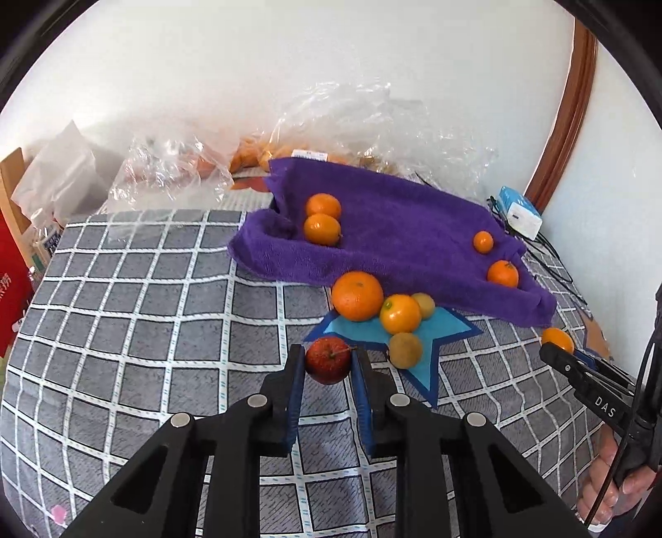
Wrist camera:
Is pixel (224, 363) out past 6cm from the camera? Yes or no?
Yes.
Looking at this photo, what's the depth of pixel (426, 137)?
Approx. 38.0cm.
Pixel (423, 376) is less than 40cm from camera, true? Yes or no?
Yes.
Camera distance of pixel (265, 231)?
Approx. 20.4cm.
